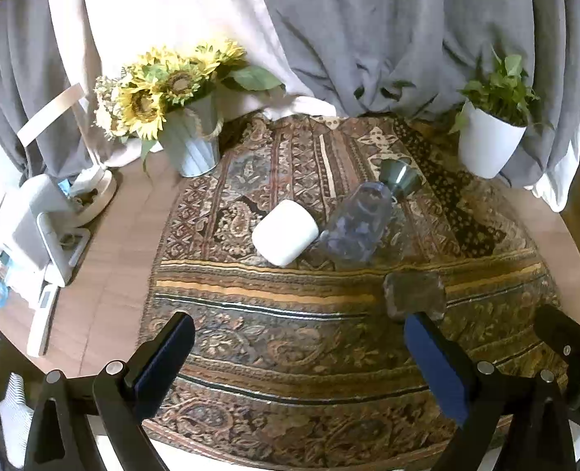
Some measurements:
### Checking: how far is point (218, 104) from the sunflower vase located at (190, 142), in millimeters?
88 mm

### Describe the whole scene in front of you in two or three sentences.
A brown patterned cloth is spread over a wooden table, with a white rounded object, a clear container with a dark top and a small clear glass on it. Sunflowers in a metal bucket stand at the back left and a leafy plant in a white pot at the back right, with grey and white curtains behind. Black gripper fingers reach in from the lower edges, and there is a white lamp on the left.

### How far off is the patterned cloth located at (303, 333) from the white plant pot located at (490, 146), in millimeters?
479 mm

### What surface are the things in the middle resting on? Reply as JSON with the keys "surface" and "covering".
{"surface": "wooden table", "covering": "brown patterned cloth with striped bands"}

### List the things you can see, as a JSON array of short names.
["sunflowers in a metal bucket", "green plant in a white pot", "white rounded object", "clear bottle with a dark cap", "squat clear glass", "patterned cloth", "white lamp", "white device on the left", "grey curtains", "black gripper fingers"]

